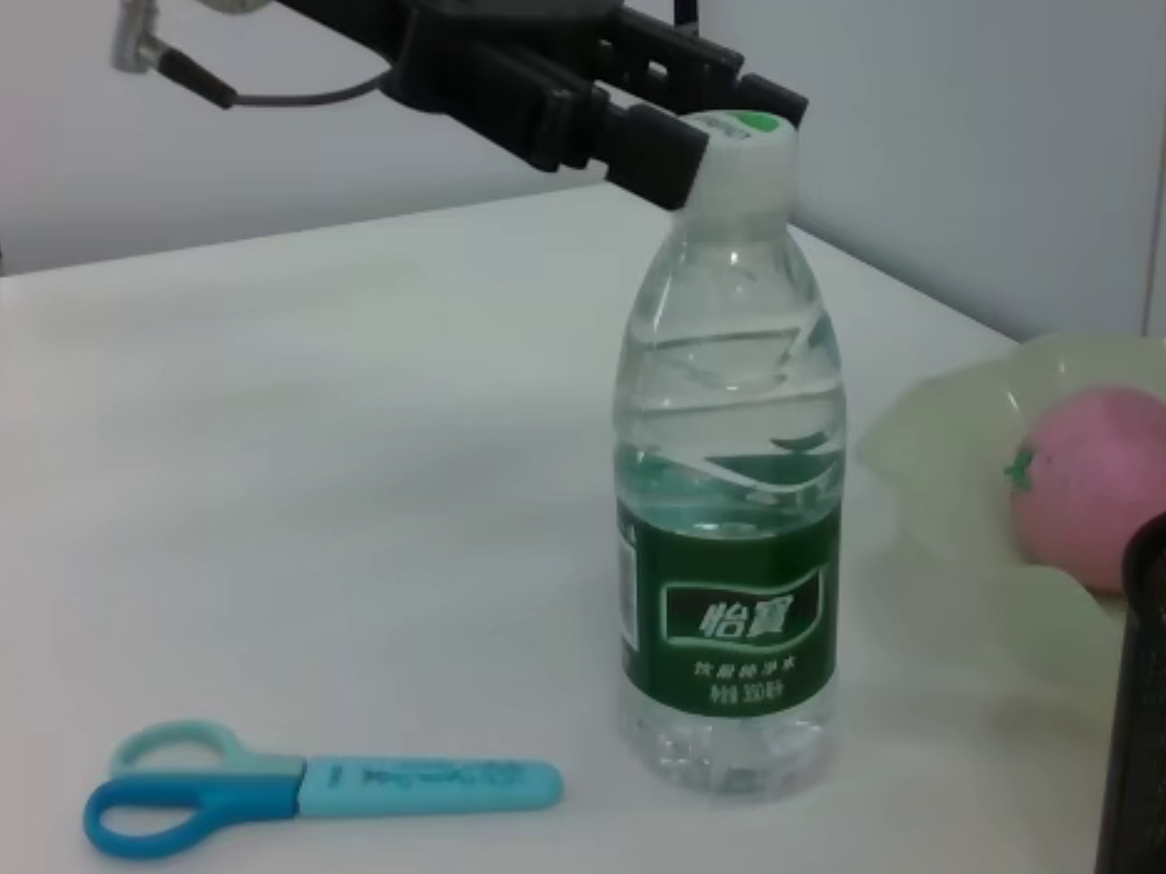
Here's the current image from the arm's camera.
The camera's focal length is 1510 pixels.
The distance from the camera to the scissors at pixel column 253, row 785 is 404 millimeters.
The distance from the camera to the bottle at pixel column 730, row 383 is 360 millimeters.
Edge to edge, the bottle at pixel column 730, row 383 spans 56 millimeters.
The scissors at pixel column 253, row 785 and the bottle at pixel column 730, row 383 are 170 millimeters apart.
